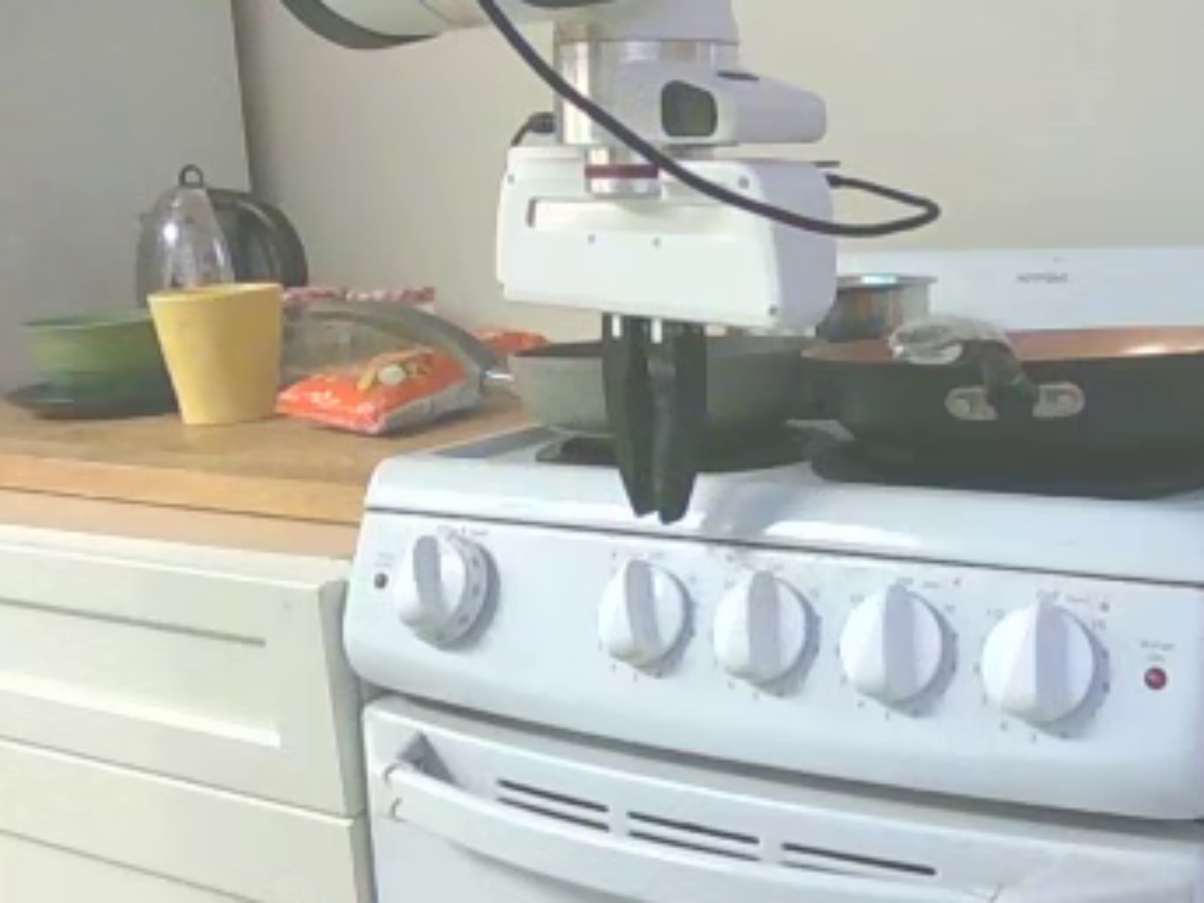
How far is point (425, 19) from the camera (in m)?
0.577
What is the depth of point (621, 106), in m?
0.605
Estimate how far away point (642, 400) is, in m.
0.665
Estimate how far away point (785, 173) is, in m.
0.589
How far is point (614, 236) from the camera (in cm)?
65.0
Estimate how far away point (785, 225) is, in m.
0.583
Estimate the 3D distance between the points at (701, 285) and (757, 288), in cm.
3.4
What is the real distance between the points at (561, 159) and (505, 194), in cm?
4.7
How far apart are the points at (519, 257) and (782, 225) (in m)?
0.178
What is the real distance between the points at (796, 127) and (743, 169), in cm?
3.4
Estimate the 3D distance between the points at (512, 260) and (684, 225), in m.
0.123
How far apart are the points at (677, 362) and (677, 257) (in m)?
0.053
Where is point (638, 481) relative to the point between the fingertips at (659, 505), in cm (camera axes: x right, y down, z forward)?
-0.9, -1.3, -0.8
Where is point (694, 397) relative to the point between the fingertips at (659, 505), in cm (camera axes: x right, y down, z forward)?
1.8, -5.3, -1.4
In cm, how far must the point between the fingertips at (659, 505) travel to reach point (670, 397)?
6.1
